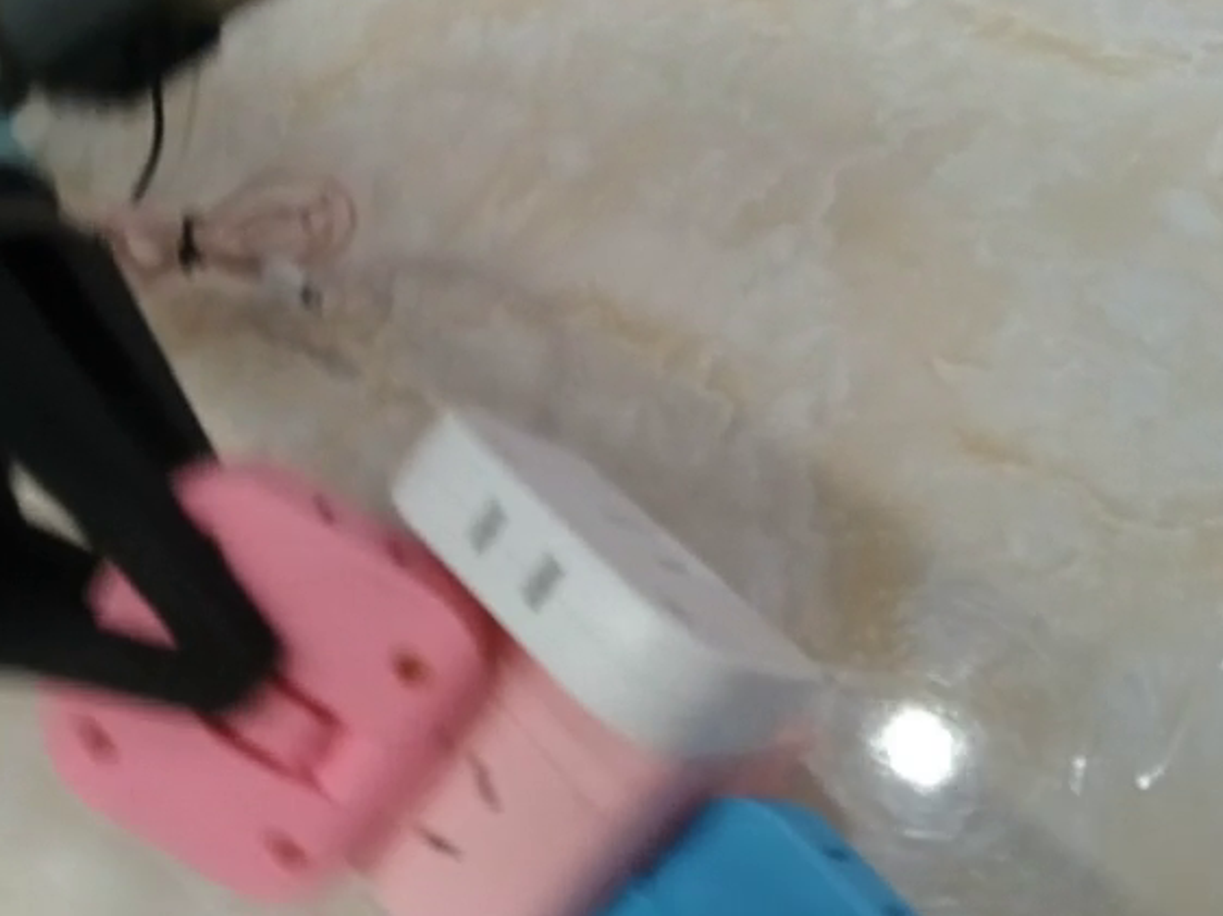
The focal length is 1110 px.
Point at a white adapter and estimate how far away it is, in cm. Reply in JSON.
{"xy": [643, 634], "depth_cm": 14.1}
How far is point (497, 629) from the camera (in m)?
0.17
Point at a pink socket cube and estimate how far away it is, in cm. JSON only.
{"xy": [266, 793], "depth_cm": 16.7}
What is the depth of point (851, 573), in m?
0.24
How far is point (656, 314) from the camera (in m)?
0.29
